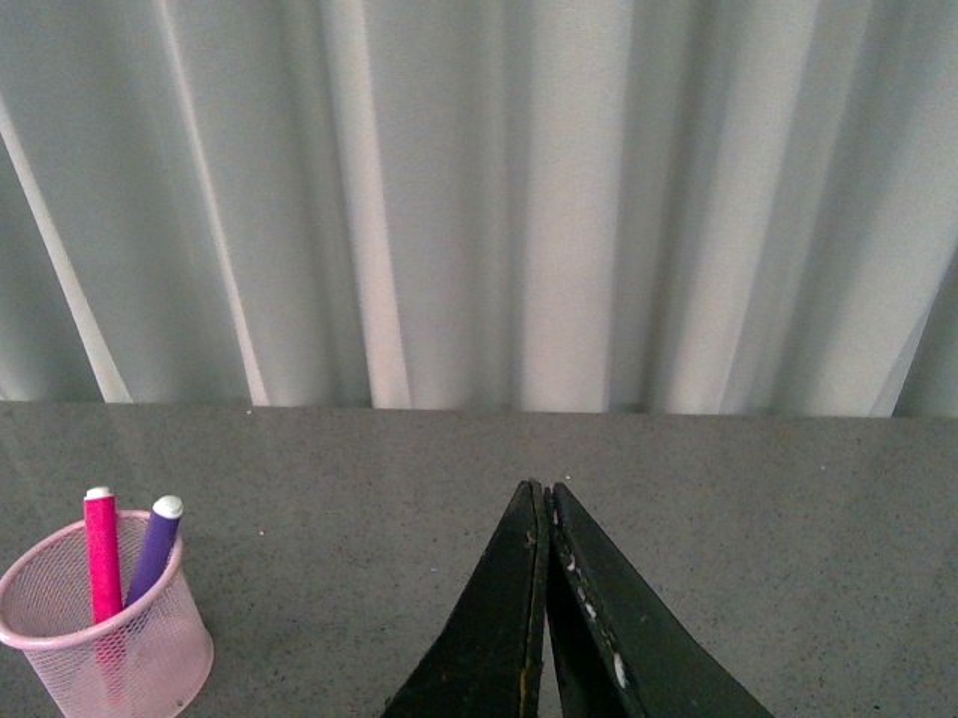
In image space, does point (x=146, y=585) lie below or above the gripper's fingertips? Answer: below
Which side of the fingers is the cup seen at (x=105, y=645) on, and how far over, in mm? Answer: left 190 millimetres
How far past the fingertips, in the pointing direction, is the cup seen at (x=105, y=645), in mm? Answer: ~103 millimetres
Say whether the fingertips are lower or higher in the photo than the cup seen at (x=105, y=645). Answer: higher
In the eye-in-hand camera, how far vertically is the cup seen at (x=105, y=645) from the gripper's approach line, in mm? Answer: down 191 millimetres
